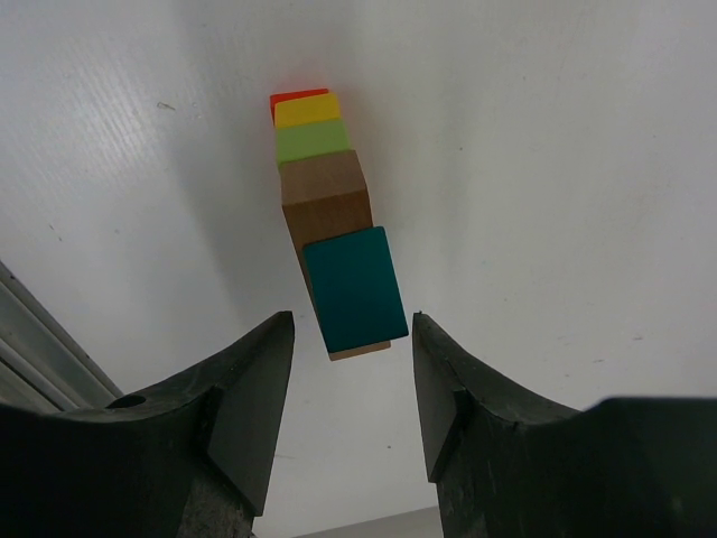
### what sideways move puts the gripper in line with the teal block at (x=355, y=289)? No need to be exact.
The horizontal offset in the image from the tool tip to the teal block at (x=355, y=289) is 2 mm to the right.

